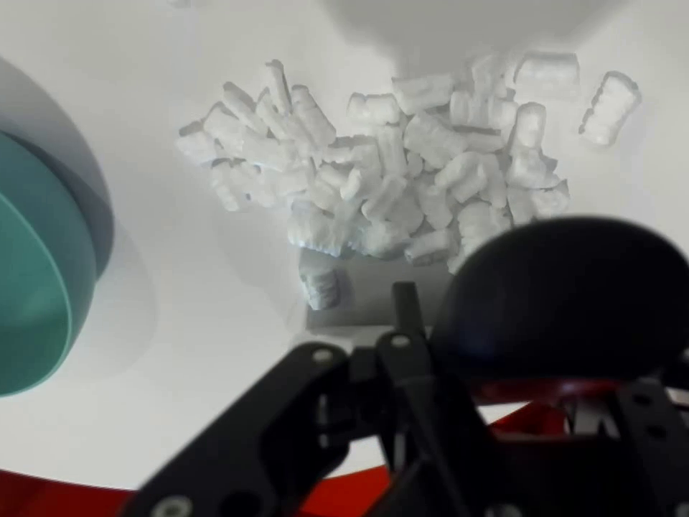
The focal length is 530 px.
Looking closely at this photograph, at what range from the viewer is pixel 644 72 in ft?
0.799

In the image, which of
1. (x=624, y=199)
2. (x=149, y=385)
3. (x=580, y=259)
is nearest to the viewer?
(x=580, y=259)

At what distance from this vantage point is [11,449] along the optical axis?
444 millimetres

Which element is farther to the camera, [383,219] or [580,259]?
[383,219]

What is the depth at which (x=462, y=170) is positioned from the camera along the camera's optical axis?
0.914 ft

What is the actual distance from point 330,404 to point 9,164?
231mm

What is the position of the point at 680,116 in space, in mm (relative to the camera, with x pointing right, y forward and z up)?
(165, 252, 70)

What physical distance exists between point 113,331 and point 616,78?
340mm

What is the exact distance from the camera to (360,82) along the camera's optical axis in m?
0.264

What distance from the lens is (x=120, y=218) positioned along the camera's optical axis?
1.055 ft

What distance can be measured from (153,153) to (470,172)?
0.174 metres

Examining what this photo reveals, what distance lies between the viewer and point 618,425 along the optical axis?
0.088 m

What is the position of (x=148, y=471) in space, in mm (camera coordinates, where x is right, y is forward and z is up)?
(-159, 436, -173)

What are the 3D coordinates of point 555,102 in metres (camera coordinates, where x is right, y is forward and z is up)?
(0.105, 0.256, 0.077)

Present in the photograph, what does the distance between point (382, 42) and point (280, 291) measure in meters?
0.159

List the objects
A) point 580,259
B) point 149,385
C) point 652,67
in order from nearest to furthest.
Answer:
point 580,259 → point 652,67 → point 149,385

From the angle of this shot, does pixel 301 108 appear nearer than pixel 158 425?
Yes

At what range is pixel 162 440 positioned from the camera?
41.5cm

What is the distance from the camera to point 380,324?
336 mm

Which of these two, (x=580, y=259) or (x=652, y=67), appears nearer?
(x=580, y=259)

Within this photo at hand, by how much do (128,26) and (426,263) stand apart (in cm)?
19.9

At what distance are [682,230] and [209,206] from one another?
0.873 ft

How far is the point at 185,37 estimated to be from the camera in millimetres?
264
